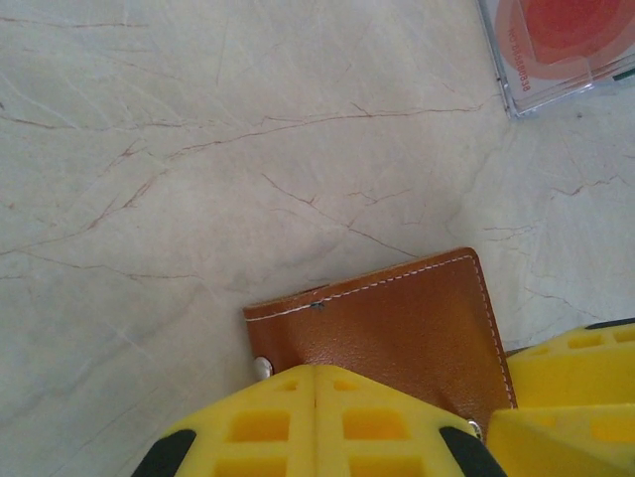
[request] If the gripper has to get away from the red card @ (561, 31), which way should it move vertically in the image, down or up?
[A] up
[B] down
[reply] B
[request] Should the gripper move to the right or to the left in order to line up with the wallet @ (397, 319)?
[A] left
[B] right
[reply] B
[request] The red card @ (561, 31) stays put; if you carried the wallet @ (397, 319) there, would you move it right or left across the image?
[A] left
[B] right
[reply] B
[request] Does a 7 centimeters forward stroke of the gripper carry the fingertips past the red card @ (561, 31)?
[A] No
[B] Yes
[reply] A
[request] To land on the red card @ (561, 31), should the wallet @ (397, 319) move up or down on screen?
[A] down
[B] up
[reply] B
